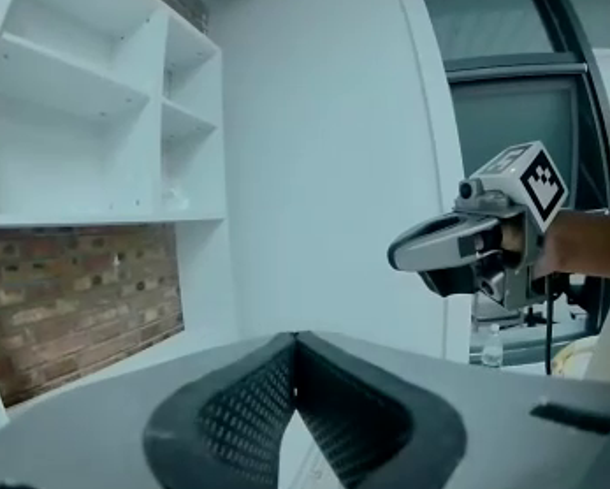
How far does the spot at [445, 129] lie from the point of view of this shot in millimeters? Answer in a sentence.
It's roughly 913 mm from the lens.

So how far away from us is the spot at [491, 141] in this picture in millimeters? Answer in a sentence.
It's 1196 mm away.

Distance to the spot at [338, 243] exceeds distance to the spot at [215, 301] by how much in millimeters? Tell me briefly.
Roughly 151 mm.

